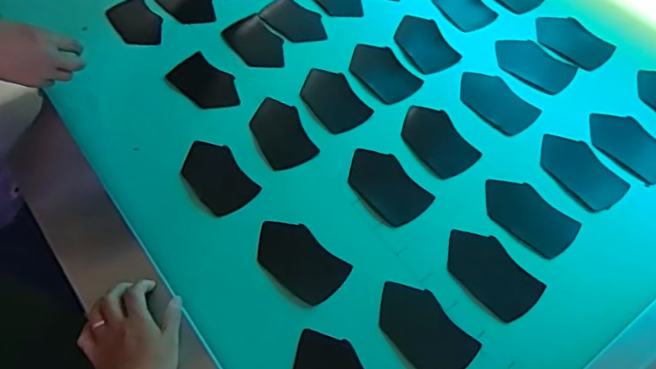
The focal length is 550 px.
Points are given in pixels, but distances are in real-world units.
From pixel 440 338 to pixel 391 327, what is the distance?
6.0cm

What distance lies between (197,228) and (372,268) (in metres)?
0.25

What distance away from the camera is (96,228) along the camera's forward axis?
3.502 ft

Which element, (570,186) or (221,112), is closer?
(570,186)

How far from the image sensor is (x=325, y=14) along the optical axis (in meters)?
0.99

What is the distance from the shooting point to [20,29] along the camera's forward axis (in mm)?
861

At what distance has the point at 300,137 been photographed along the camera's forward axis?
2.779 ft

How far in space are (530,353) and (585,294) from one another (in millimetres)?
107

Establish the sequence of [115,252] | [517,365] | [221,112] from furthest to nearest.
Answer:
[115,252] > [221,112] > [517,365]

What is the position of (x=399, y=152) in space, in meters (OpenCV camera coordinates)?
(0.109, -0.048, 0.816)

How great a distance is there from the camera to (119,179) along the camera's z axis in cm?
82.9

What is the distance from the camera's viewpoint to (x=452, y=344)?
646mm

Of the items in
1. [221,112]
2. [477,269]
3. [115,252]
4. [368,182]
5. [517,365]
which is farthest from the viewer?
[115,252]

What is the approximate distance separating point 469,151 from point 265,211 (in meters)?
0.31

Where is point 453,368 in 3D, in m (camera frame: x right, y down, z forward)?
(0.152, 0.220, 0.638)

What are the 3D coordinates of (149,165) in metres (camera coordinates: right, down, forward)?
(-0.262, -0.028, 0.846)

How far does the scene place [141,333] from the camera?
2.080 feet

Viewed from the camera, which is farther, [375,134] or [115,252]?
[115,252]

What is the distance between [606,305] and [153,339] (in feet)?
1.77

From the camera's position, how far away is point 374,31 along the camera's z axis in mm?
961

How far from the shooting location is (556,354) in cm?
62.7

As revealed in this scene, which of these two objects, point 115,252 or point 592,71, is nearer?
point 592,71

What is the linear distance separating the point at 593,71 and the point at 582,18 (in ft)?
0.39
